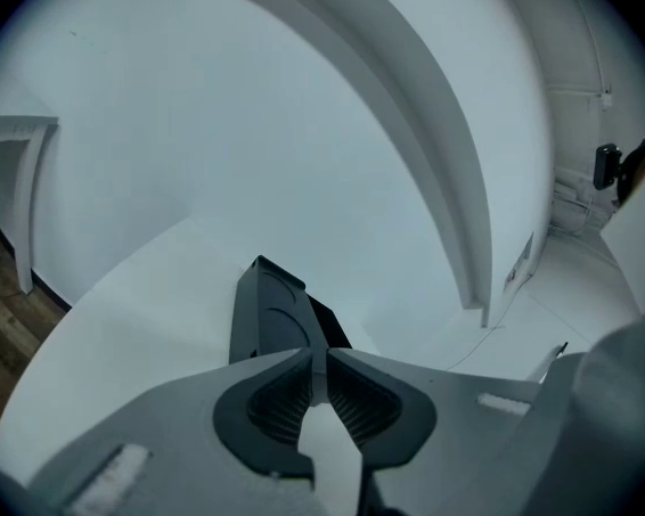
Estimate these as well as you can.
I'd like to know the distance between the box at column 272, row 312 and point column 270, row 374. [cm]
16.4
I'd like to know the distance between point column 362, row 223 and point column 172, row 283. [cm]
49.9
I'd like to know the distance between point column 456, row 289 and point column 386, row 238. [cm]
71.6
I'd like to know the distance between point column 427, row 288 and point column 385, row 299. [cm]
26.4
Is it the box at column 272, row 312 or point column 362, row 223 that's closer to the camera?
box at column 272, row 312
